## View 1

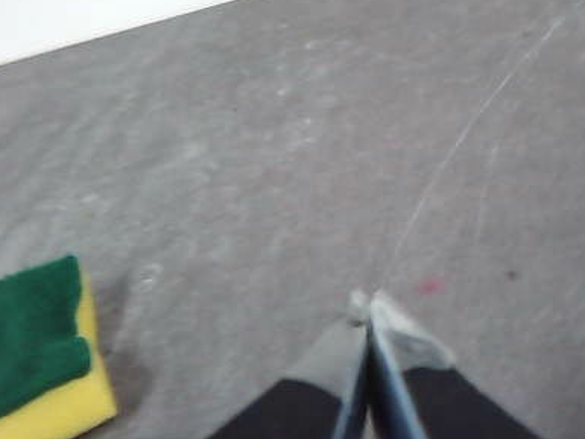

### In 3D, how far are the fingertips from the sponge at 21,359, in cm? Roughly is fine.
around 22 cm

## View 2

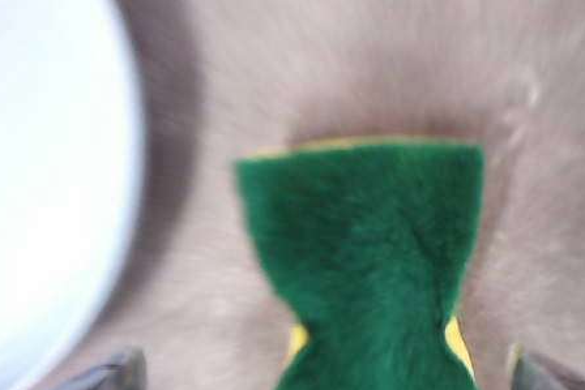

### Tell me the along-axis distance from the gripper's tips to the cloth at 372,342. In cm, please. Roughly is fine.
around 2 cm

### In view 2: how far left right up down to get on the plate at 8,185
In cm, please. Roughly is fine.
11 cm left, 2 cm up

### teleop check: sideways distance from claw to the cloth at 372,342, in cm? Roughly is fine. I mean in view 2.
1 cm right

